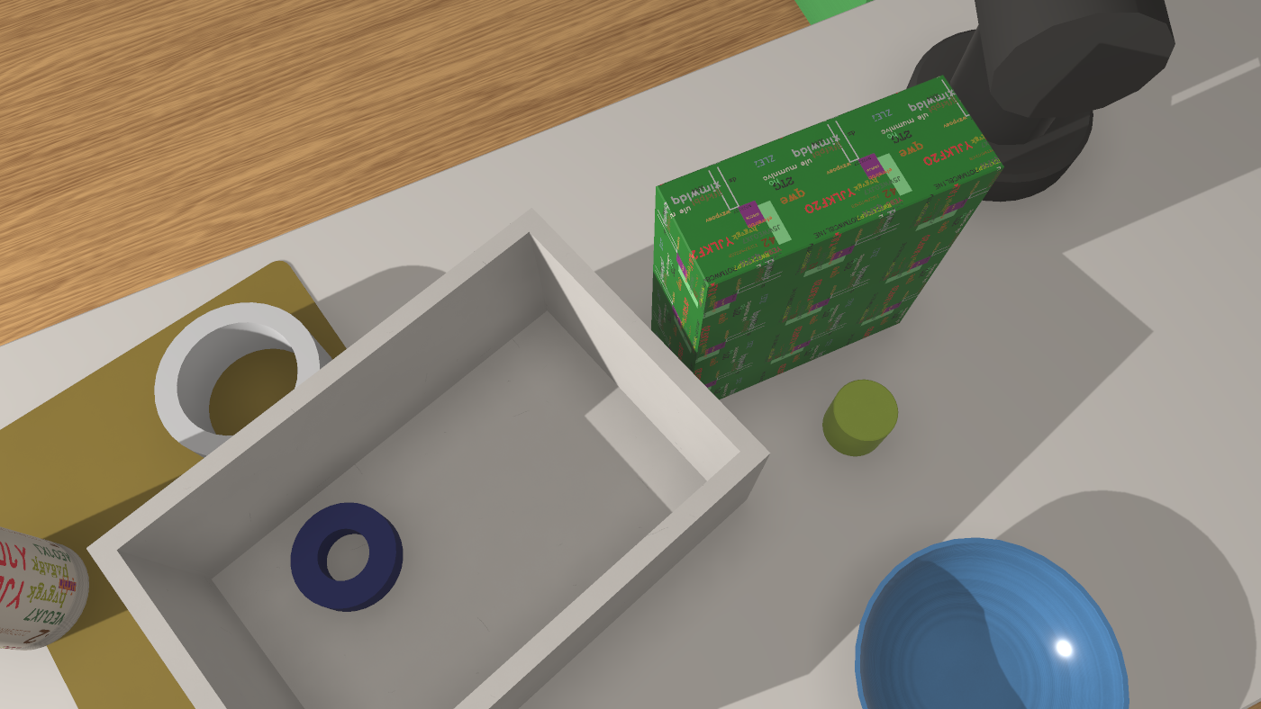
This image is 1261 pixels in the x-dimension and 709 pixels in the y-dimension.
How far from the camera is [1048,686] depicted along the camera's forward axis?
0.574 metres

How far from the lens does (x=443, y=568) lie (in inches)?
23.84

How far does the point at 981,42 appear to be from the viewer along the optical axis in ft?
2.049

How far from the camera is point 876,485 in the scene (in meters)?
0.626

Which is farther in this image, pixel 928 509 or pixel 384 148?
pixel 384 148

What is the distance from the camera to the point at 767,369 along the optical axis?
62.9cm

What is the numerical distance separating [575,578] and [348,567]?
14.5 cm

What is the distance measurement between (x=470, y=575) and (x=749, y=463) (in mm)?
207

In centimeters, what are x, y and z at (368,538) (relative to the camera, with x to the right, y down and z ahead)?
(-16.3, 11.4, 59.4)

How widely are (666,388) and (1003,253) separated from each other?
0.976 feet

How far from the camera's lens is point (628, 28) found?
183.2 cm

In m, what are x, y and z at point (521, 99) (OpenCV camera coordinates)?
(-0.204, -0.475, 1.777)

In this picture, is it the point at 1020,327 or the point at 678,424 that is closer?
the point at 678,424

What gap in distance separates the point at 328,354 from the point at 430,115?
1.212 m

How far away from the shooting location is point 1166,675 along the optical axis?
583mm

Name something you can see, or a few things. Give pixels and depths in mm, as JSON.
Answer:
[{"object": "box", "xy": [813, 235], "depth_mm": 461}, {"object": "cylinder", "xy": [859, 417], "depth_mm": 601}]

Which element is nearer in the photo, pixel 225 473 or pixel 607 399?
pixel 225 473

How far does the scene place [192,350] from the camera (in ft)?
2.010
